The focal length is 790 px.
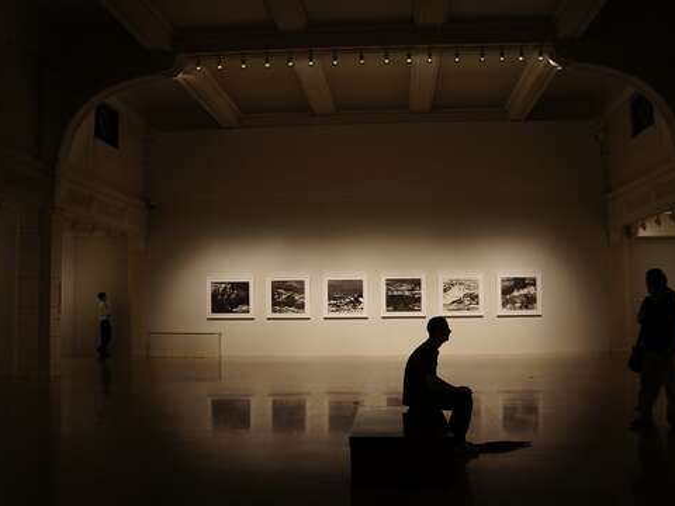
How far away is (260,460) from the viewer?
8510 millimetres

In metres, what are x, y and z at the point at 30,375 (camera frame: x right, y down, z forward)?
(-7.48, 3.00, 19.34)

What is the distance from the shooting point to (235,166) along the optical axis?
96.2 feet

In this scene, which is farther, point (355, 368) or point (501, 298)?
point (501, 298)

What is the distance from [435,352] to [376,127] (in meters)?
21.1

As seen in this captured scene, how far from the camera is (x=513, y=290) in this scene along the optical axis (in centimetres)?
2805

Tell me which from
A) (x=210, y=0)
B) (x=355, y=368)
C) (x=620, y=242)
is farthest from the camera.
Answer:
(x=620, y=242)

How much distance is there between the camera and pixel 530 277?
28119mm

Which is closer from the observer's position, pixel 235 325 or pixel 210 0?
pixel 210 0

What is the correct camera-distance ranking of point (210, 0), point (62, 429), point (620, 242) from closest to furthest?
point (62, 429), point (210, 0), point (620, 242)

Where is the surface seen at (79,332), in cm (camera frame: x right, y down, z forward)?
(-948, 292, 2915)

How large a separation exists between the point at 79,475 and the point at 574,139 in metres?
24.4

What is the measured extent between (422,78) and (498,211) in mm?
6763

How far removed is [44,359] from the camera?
19379 mm

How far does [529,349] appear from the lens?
27902 mm

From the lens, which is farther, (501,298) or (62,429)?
(501,298)

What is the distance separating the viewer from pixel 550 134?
2863 cm

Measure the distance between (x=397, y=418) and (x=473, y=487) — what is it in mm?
1703

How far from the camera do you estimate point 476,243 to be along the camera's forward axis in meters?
28.5

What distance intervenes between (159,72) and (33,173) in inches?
154

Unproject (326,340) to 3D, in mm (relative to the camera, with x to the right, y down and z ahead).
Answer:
(-378, 3171, 28419)

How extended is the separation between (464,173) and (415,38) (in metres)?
10.2

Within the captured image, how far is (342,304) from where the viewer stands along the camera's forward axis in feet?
93.4
